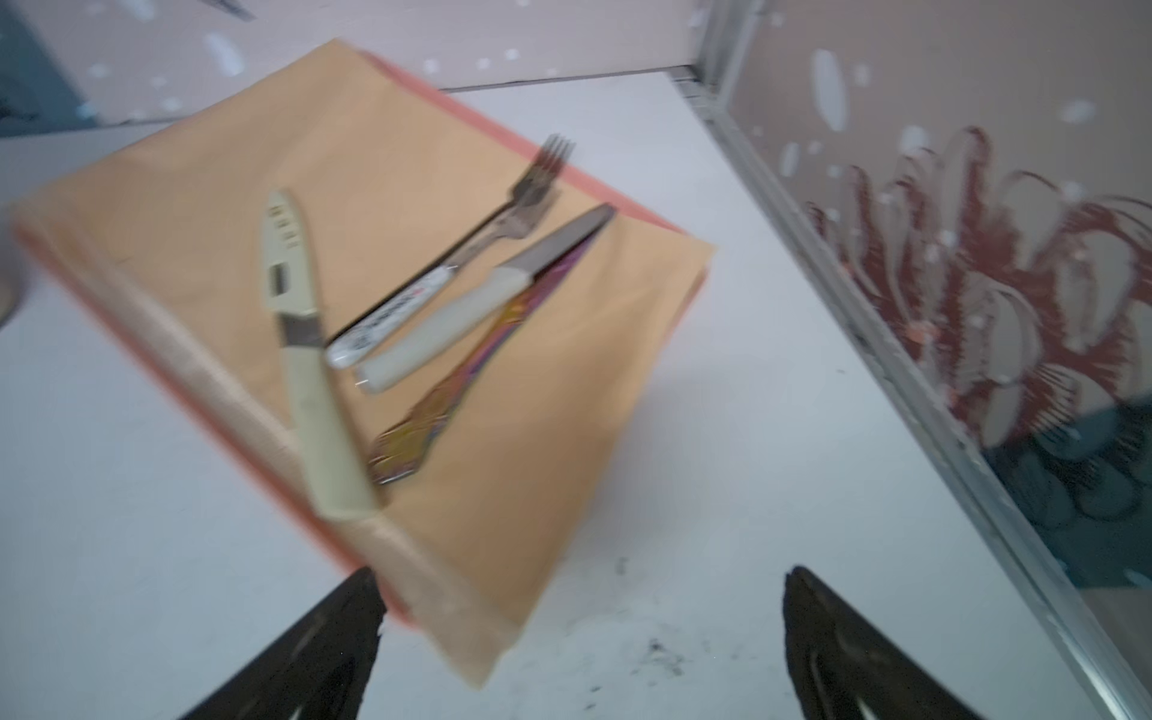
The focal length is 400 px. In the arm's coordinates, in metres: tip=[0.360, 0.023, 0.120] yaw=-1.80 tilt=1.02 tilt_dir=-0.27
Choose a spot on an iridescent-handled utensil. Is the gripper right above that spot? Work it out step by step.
Iridescent-handled utensil: at (437, 406)
Where the gripper would land: (557, 605)
Gap right in the image ≈ -0.068 m
Gap up in the image ≈ 0.085 m
Image right, in the arm's axes = (cos(yaw), sin(yaw)) = (cos(-1.80), sin(-1.80)) = (-0.227, -0.974)
Image up, in the arm's axes = (-sin(yaw), cos(yaw)) = (0.974, -0.227)
Move = gap right × image right + gap up × image up = -0.068 × (-0.227, -0.974) + 0.085 × (0.974, -0.227) = (0.098, 0.047) m
Target = tip + move = (0.360, 0.023) + (0.098, 0.047) = (0.458, 0.070) m
Length of the move = √(0.098² + 0.047²) = 0.109 m
Lined up (within 0.02 m)? 0.109 ≥ 0.02, so no
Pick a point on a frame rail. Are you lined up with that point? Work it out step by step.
Frame rail: at (872, 326)
Where the gripper would land: (557, 605)
Gap right in the image ≈ 0.238 m
Gap up in the image ≈ 0.179 m
Image right, in the arm's axes = (cos(yaw), sin(yaw)) = (cos(-1.80), sin(-1.80)) = (-0.227, -0.974)
Image up, in the arm's axes = (-sin(yaw), cos(yaw)) = (0.974, -0.227)
Move = gap right × image right + gap up × image up = 0.238 × (-0.227, -0.974) + 0.179 × (0.974, -0.227) = (0.120, -0.272) m
Target = tip + move = (0.360, 0.023) + (0.120, -0.272) = (0.480, -0.249) m
Length of the move = √(0.120² + (-0.272)²) = 0.297 m
Lined up (within 0.02 m)? 0.297 ≥ 0.02, so no
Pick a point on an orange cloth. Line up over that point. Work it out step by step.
Orange cloth: at (437, 186)
Where the gripper would land: (557, 605)
Gap right in the image ≈ -0.098 m
Gap up in the image ≈ 0.250 m
Image right, in the arm's axes = (cos(yaw), sin(yaw)) = (cos(-1.80), sin(-1.80)) = (-0.227, -0.974)
Image up, in the arm's axes = (-sin(yaw), cos(yaw)) = (0.974, -0.227)
Move = gap right × image right + gap up × image up = -0.098 × (-0.227, -0.974) + 0.250 × (0.974, -0.227) = (0.266, 0.039) m
Target = tip + move = (0.360, 0.023) + (0.266, 0.039) = (0.626, 0.062) m
Length of the move = √(0.266² + 0.039²) = 0.269 m
Lined up before the move (within 0.02 m)? 0.269 ≥ 0.02, so no
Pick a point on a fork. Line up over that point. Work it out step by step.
Fork: at (529, 186)
Where the gripper would land: (557, 605)
Gap right in the image ≈ -0.030 m
Gap up in the image ≈ 0.257 m
Image right, in the arm's axes = (cos(yaw), sin(yaw)) = (cos(-1.80), sin(-1.80)) = (-0.227, -0.974)
Image up, in the arm's axes = (-sin(yaw), cos(yaw)) = (0.974, -0.227)
Move = gap right × image right + gap up × image up = -0.030 × (-0.227, -0.974) + 0.257 × (0.974, -0.227) = (0.257, -0.029) m
Target = tip + move = (0.360, 0.023) + (0.257, -0.029) = (0.617, -0.006) m
Length of the move = √(0.257² + (-0.029)²) = 0.259 m
Lined up before the move (within 0.02 m)? 0.259 ≥ 0.02, so no
